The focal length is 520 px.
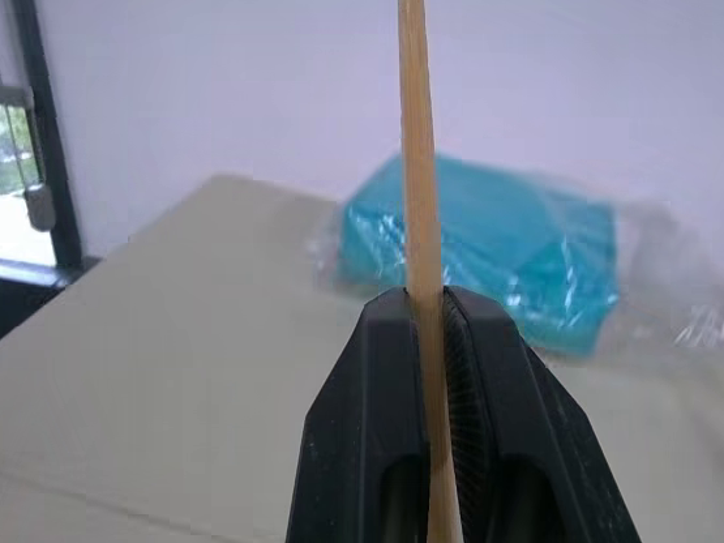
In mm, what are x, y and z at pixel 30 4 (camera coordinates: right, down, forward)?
(-431, -348, 677)

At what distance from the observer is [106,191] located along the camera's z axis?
81.2cm

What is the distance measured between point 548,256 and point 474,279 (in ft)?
0.20

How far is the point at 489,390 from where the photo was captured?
0.06m

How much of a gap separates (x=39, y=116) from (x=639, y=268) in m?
0.82

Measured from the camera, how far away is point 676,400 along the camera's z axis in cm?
40.5

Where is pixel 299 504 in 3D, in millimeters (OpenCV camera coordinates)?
(-7, 26, 58)

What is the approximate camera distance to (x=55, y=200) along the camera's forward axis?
0.82 metres

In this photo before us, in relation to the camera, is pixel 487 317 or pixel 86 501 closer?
pixel 487 317

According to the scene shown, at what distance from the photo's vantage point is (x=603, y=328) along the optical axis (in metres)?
0.46

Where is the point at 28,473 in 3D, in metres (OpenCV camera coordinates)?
(-0.170, 0.103, 0.268)

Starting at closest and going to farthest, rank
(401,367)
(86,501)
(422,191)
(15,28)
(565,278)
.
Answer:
(401,367) → (422,191) → (86,501) → (565,278) → (15,28)

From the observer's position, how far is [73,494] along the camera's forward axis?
0.26 m

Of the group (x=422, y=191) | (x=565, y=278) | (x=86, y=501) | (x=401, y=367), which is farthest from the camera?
(x=565, y=278)

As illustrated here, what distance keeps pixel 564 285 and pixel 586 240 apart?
67 mm

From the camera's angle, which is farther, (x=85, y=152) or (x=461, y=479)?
(x=85, y=152)

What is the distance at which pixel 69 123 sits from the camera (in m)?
0.76

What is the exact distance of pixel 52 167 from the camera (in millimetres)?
791

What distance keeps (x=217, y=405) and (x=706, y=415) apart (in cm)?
36.9

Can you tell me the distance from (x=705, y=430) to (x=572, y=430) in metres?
0.41

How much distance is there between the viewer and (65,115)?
76.0 centimetres

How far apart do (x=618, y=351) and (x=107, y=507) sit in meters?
0.40

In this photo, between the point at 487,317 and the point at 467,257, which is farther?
the point at 467,257
